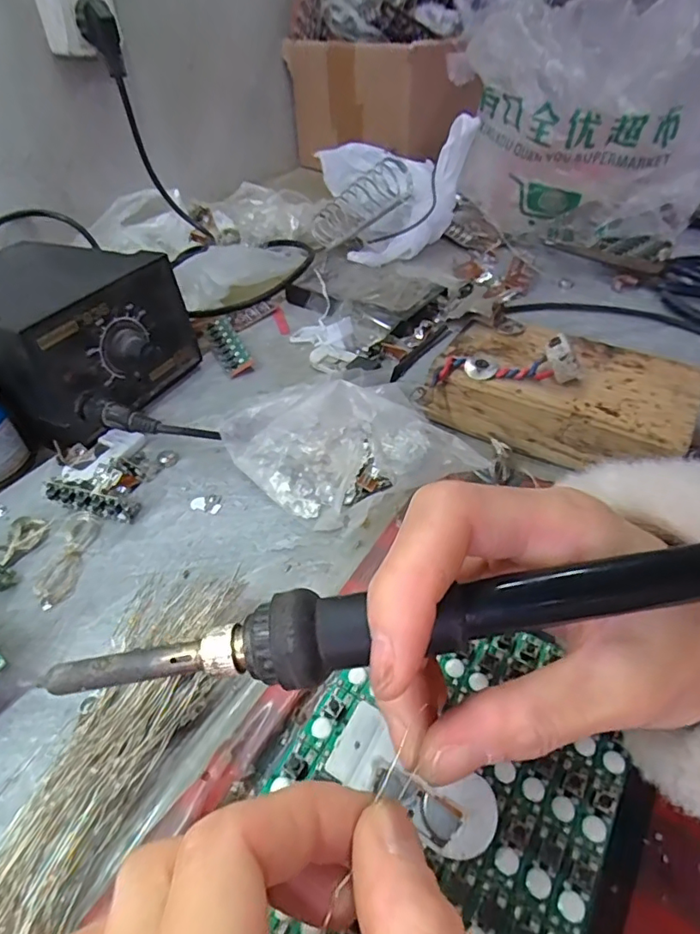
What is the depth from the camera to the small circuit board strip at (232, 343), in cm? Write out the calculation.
Opposite edges: (213, 320), (243, 374)
True span across the line of sight ≈ 4.7 cm
Apparent span = √((243 - 213)² + (374 - 320)²) = 62 px
Focal length ≈ 540 px
Distance = focal length · true span / apparent span = 540 · 4.7 / 62 = 40.9 cm
